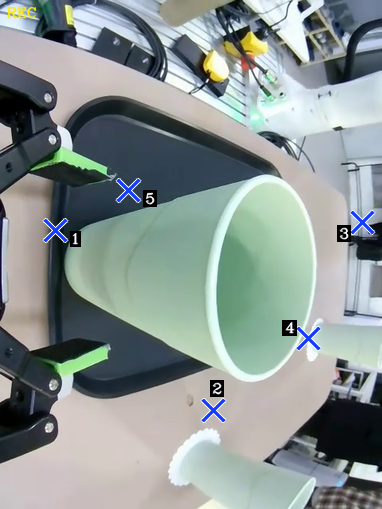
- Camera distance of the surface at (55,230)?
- 20.0 centimetres.
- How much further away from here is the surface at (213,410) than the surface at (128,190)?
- 4.7 centimetres.
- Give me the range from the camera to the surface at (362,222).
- 294.1 centimetres.
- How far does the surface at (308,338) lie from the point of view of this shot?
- 49.8 centimetres.
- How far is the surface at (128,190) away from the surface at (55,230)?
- 7.9 centimetres.
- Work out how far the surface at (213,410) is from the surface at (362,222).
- 338.7 centimetres.
